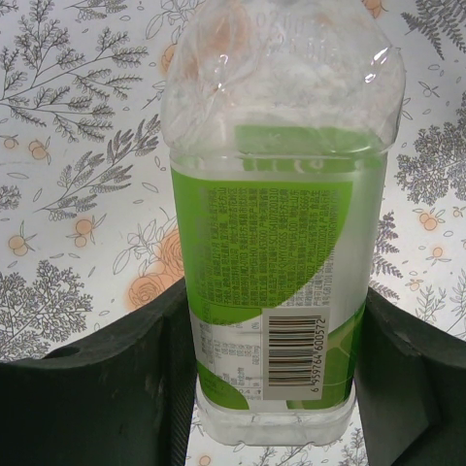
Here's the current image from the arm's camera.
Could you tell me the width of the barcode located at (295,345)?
1.6 cm

